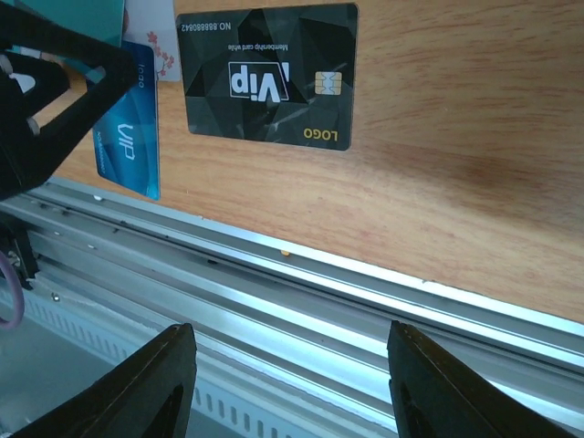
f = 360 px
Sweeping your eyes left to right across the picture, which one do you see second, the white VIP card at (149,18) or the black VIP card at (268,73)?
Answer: the black VIP card
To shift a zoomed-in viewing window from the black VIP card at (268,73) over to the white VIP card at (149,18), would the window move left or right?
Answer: left
